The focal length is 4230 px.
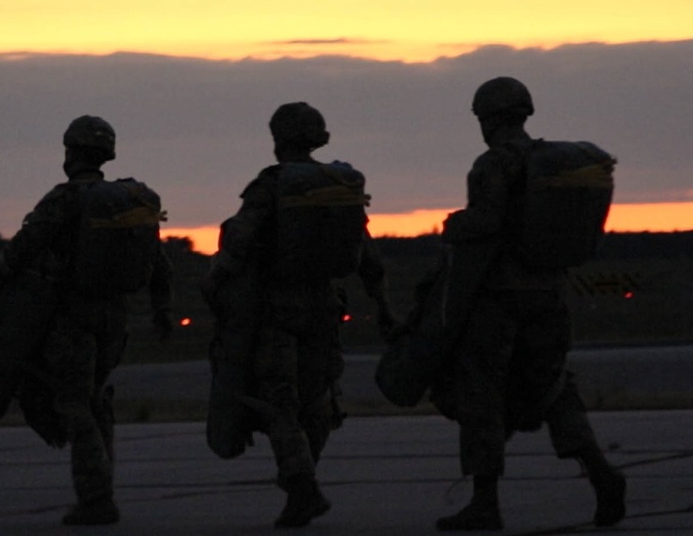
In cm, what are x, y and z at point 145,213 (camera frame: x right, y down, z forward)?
(-99, -27, 2070)

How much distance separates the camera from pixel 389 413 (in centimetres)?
4211

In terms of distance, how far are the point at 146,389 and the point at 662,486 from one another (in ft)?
140

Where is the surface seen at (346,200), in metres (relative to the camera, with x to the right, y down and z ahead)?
(0.00, -0.31, 19.83)

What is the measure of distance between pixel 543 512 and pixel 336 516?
3.43 feet

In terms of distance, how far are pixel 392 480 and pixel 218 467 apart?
3.18 meters

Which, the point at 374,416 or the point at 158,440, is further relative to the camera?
the point at 374,416

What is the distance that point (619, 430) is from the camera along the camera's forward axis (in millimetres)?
32210

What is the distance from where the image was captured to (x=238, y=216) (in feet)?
65.7

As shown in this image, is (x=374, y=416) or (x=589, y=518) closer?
(x=589, y=518)

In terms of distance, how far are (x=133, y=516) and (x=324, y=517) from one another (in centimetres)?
125

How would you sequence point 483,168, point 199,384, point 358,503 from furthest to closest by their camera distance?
point 199,384 → point 358,503 → point 483,168

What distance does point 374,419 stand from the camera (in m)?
38.4

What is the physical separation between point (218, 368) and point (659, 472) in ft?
15.7

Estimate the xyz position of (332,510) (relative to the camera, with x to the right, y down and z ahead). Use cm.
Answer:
(-7, 123, 2141)

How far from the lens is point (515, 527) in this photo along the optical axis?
19.1m

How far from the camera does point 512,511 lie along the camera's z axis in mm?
20624

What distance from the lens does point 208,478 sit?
26018 millimetres

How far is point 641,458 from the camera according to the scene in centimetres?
2671

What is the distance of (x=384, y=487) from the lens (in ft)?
78.2

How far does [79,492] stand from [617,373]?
4198 centimetres

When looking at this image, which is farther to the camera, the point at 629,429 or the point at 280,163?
the point at 629,429

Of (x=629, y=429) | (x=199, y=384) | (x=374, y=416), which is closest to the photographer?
(x=629, y=429)
